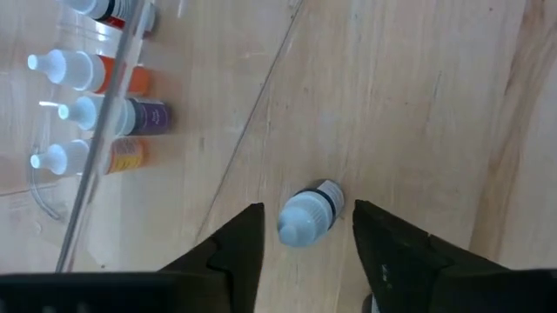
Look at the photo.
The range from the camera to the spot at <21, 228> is 8.5 inches.
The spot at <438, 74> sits 4.2 inches from the camera.
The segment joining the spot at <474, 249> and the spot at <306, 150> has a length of 3.1 inches.
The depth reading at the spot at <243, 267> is 2.8 inches.
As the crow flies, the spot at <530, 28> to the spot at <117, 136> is 6.6 inches.
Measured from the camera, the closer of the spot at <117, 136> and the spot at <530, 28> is the spot at <530, 28>.
